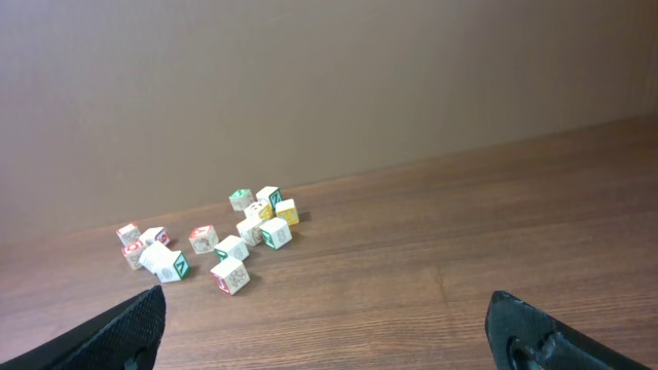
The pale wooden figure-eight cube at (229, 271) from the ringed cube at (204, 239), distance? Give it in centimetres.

12.2

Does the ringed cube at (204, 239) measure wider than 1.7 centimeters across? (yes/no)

yes

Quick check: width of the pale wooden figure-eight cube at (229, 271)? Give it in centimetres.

3.6

